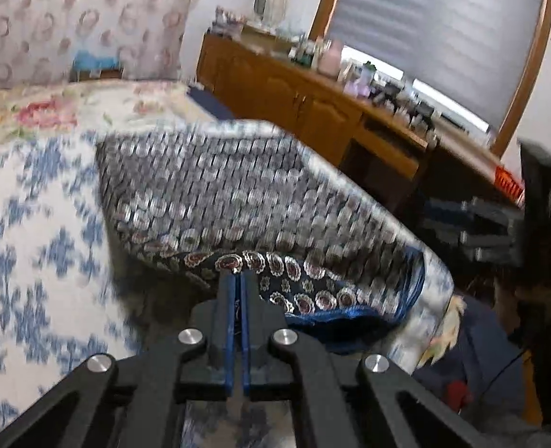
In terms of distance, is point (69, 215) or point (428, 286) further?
point (428, 286)

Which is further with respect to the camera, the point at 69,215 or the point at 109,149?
the point at 109,149

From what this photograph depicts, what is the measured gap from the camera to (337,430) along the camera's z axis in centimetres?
4.9

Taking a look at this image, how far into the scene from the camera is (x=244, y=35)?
5.662 feet

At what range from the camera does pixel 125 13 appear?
142.5 cm

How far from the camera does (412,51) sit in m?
1.466

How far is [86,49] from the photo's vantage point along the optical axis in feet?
4.655

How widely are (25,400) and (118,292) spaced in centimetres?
12.2

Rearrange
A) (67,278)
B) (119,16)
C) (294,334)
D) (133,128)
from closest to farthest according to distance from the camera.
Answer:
(294,334)
(67,278)
(133,128)
(119,16)

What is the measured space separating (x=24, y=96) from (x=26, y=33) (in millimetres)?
782

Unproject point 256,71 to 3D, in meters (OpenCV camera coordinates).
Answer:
(-0.106, -0.995, 1.739)

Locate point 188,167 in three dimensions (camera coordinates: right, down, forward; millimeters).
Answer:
(-104, -68, 339)

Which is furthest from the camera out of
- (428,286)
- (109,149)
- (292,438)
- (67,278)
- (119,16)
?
(119,16)

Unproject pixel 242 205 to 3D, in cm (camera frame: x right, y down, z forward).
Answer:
(-3.6, -2.0, 32.2)

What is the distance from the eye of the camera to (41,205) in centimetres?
23.2

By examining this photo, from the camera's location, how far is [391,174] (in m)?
1.670

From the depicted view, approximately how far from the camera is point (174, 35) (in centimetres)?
178.1

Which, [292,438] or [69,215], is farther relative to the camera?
[69,215]

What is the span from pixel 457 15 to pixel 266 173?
176.4cm

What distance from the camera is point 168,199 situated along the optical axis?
286mm

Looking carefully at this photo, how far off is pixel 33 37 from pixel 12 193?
187.5 centimetres

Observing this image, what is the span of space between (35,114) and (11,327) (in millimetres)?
1092

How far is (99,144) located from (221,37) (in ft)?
6.675
